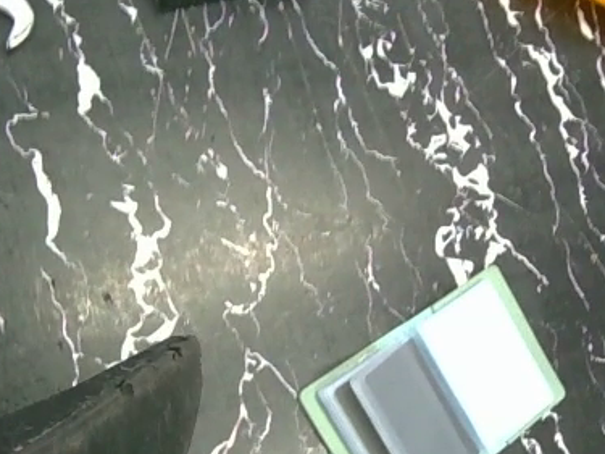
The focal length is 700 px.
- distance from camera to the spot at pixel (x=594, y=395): 18.2in.
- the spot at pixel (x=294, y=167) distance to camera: 17.2in.
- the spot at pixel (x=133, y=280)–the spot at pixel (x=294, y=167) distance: 4.6in.
